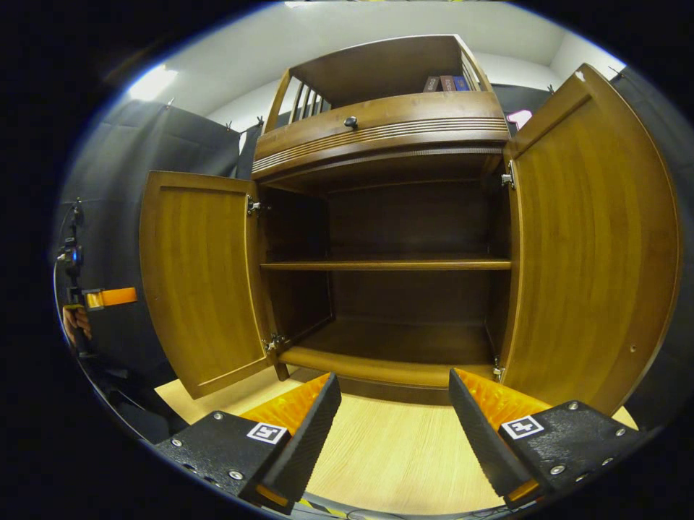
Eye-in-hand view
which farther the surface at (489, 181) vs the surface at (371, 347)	The surface at (371, 347)
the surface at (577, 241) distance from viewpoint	13.0 cm
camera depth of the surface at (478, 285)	63.5 cm
